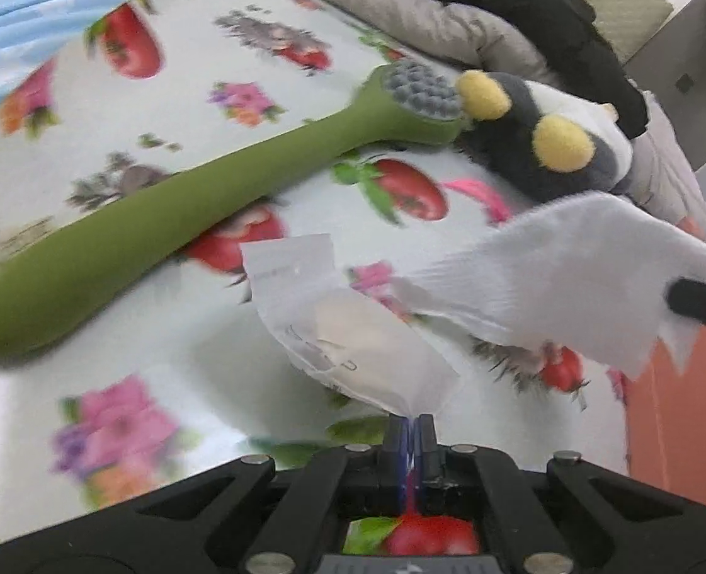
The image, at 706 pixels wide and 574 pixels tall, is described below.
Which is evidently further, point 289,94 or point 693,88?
point 693,88

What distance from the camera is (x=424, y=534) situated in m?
0.193

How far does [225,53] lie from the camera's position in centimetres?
35.0

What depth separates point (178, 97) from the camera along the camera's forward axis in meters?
0.291

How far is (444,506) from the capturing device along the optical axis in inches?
3.72

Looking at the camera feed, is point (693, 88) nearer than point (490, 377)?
No

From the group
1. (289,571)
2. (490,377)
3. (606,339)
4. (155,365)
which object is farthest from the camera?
(490,377)

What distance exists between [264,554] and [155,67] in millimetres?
329

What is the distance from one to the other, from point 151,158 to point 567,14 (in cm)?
62.0

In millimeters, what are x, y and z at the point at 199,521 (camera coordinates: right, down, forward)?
(-26, 38, 68)

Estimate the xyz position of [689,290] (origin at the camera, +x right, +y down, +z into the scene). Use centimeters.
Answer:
(17.1, -0.1, 19.7)

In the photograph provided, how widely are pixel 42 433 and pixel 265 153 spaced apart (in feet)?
0.618

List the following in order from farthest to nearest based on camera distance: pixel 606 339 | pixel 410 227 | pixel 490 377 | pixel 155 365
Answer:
pixel 410 227 → pixel 490 377 → pixel 606 339 → pixel 155 365

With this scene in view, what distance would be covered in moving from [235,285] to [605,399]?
29.8cm

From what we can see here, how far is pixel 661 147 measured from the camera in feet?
3.175

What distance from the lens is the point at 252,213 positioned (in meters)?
0.265

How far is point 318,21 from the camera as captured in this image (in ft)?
1.536

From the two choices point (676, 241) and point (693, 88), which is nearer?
point (676, 241)

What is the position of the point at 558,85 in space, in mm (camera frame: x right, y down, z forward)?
(296, -307, 609)

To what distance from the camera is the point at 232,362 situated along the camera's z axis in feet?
0.670

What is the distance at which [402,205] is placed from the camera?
0.349 meters

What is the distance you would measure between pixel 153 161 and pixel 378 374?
187 millimetres

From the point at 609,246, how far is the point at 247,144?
0.232 m
